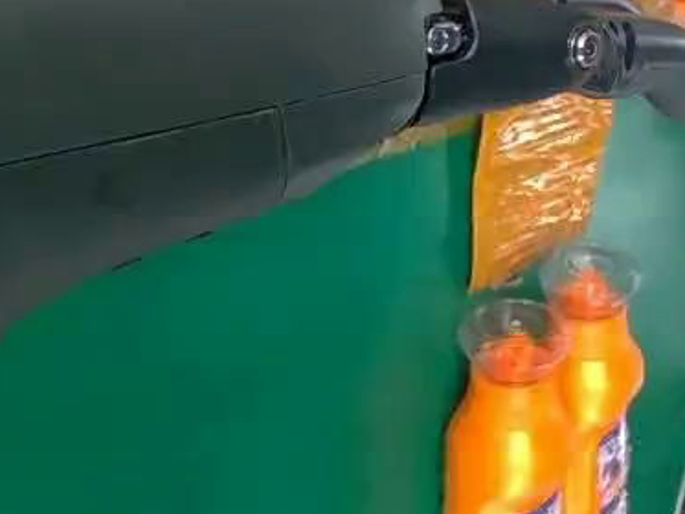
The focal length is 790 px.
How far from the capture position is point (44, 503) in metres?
0.301

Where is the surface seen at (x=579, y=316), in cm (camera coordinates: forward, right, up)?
(45.3, 14.1, -3.6)

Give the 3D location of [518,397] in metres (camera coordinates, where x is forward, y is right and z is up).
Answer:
(0.416, 0.095, -0.076)

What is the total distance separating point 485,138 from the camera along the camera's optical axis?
398mm

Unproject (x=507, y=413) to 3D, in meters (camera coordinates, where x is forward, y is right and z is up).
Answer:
(0.419, 0.090, -0.086)

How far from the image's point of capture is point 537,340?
426mm

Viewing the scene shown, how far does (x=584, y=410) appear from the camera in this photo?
46.3 cm

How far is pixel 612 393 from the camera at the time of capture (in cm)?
46.4

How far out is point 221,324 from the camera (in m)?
0.331

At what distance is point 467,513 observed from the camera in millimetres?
449

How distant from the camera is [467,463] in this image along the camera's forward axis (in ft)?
1.444

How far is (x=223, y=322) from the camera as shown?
0.332m
